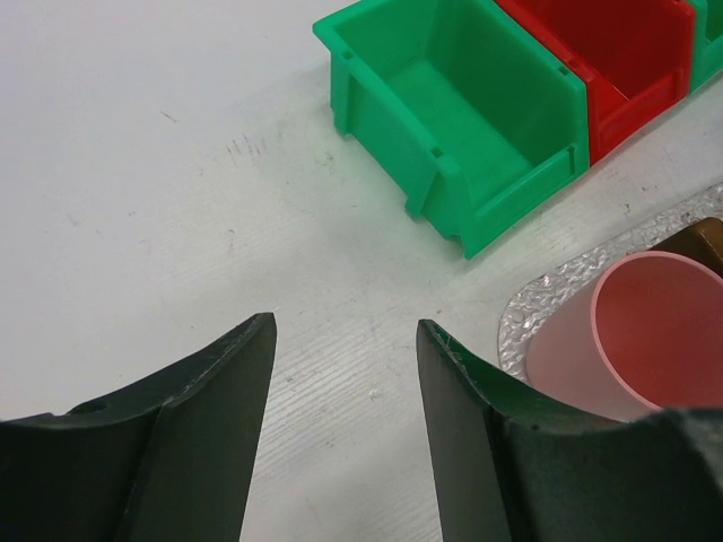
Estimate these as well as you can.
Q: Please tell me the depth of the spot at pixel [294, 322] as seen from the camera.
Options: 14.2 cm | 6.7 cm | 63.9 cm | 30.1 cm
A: 30.1 cm
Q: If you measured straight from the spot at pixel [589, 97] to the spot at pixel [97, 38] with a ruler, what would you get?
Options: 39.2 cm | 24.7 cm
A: 39.2 cm
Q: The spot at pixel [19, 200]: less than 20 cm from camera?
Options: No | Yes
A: No
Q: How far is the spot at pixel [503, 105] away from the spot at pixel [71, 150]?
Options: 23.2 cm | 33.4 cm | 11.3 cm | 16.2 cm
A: 33.4 cm
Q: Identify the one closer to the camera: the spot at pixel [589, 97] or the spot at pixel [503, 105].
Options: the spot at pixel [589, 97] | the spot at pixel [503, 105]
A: the spot at pixel [589, 97]
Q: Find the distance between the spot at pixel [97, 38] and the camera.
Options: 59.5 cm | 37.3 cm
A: 37.3 cm
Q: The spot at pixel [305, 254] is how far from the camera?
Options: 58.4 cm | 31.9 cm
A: 31.9 cm
